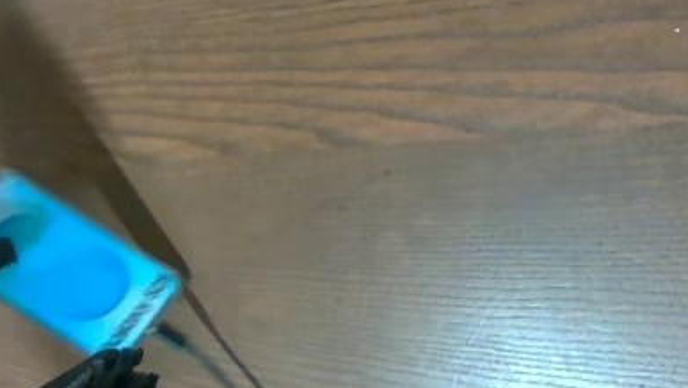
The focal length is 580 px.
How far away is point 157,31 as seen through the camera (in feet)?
1.39

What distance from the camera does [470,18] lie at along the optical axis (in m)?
0.30

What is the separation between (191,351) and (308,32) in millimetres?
238

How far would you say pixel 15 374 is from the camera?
533 mm

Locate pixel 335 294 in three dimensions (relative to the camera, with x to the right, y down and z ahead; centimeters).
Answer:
(-0.4, 6.1, 36.1)

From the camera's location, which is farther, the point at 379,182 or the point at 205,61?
the point at 205,61

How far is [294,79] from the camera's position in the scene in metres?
0.37

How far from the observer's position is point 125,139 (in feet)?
1.46

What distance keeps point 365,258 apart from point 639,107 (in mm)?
174

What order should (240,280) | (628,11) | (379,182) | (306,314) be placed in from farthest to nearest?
(240,280)
(306,314)
(379,182)
(628,11)

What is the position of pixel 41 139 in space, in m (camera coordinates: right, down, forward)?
(-0.244, -0.045, 0.495)

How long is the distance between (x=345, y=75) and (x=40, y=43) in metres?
0.29

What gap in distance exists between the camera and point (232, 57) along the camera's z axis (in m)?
0.39

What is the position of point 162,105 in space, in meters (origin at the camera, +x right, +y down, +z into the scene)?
(-0.127, -0.063, 0.424)

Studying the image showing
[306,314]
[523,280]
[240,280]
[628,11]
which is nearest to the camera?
[628,11]

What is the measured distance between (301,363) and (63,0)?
339 millimetres

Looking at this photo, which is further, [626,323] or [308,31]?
[308,31]

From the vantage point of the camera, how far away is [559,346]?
0.29 m

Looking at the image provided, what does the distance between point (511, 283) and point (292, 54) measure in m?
0.19

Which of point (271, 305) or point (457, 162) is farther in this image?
point (271, 305)

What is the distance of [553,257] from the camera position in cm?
29.2

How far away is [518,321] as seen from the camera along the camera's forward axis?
30.4cm

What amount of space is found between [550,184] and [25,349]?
462mm
